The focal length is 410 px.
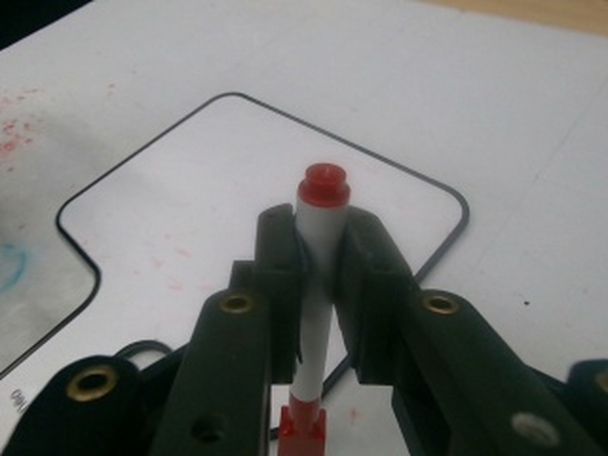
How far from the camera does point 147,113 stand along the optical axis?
1.039 ft

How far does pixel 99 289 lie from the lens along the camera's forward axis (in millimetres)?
213

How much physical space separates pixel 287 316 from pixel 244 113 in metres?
0.242

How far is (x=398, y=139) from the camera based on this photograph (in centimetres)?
26.2

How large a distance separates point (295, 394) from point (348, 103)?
22.4cm

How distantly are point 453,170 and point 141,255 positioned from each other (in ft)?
0.600

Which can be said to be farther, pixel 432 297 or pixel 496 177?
pixel 496 177

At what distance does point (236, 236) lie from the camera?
22.4cm

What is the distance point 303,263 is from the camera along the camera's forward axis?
0.269 ft

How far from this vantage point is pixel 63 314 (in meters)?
0.211

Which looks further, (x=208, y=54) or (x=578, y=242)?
(x=208, y=54)

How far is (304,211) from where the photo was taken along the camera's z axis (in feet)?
0.291

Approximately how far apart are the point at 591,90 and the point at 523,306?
0.170 metres

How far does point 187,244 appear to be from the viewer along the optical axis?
0.225m

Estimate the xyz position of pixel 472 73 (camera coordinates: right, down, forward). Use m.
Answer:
(0.118, -0.109, 0.296)

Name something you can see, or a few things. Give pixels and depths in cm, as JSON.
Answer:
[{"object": "marker", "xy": [320, 247], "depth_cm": 9.1}]

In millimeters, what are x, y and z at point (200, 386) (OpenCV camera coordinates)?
(-14, 21, 53)

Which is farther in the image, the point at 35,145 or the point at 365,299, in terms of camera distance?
the point at 35,145
